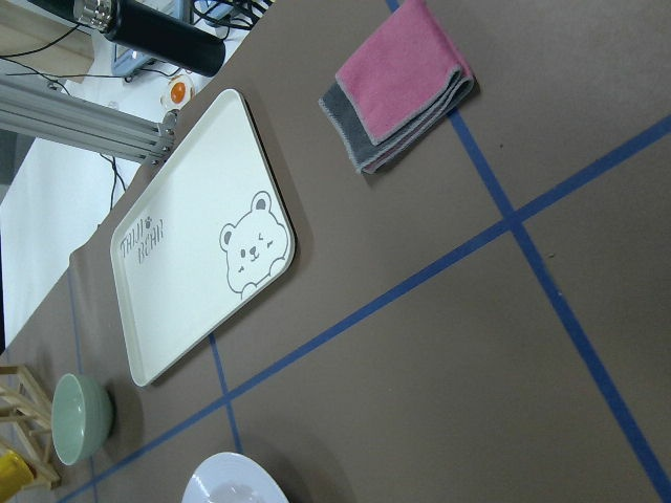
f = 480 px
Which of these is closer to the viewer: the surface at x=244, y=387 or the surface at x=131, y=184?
The surface at x=244, y=387
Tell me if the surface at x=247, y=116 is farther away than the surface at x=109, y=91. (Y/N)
N
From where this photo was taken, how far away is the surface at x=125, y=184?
107.0 cm
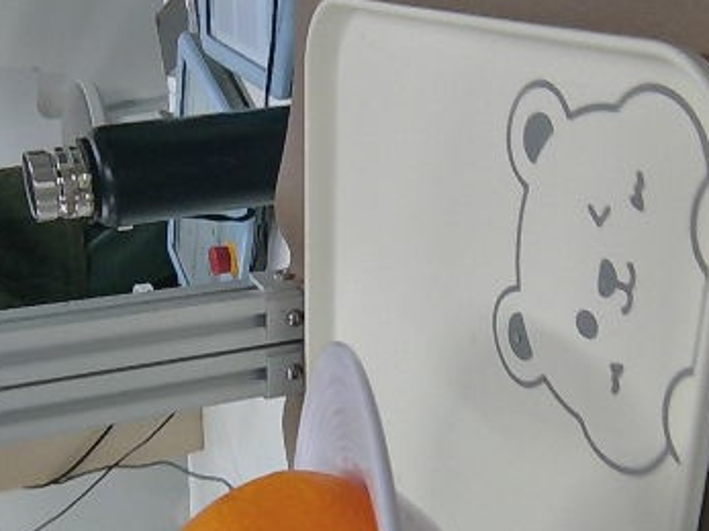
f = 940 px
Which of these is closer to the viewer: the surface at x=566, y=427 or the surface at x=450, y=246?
The surface at x=566, y=427
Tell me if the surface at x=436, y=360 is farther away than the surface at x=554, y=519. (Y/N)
Y
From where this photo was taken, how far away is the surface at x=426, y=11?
37.5 cm
